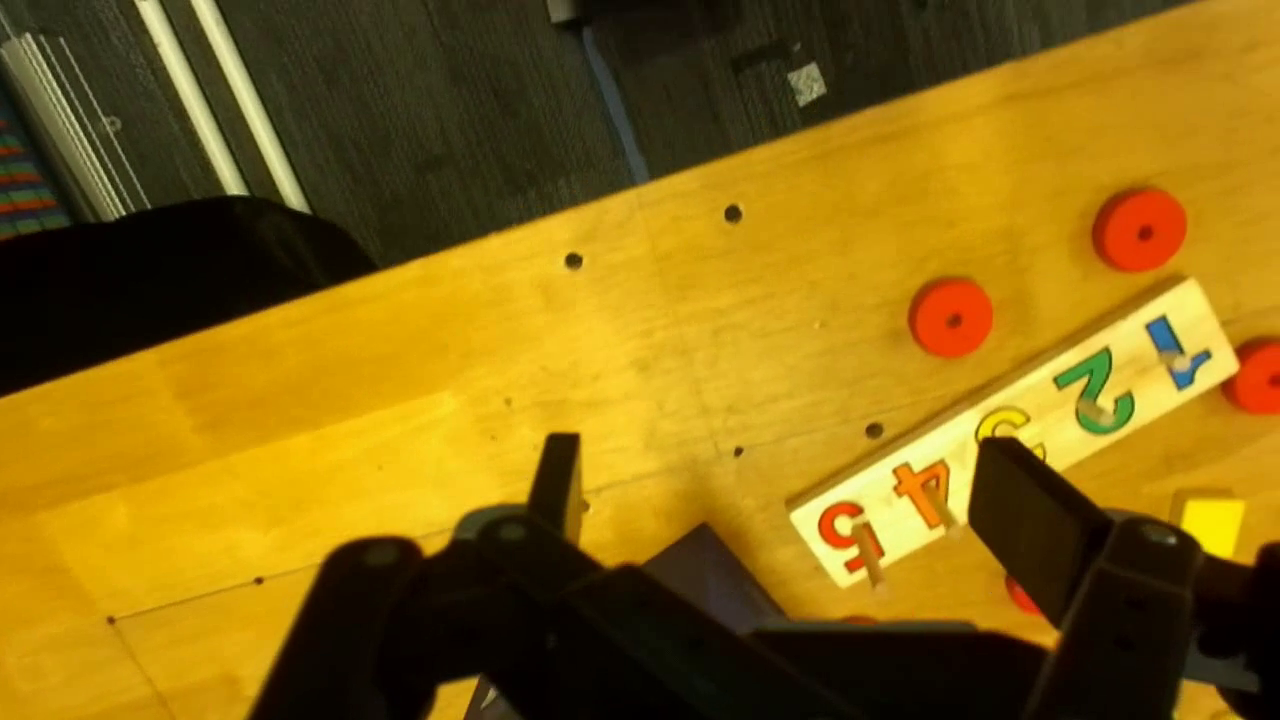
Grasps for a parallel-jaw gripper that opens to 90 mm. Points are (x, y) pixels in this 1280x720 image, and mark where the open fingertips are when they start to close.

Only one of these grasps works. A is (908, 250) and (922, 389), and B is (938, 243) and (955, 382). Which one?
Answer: B

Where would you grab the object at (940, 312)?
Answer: [[905, 361], [992, 266]]

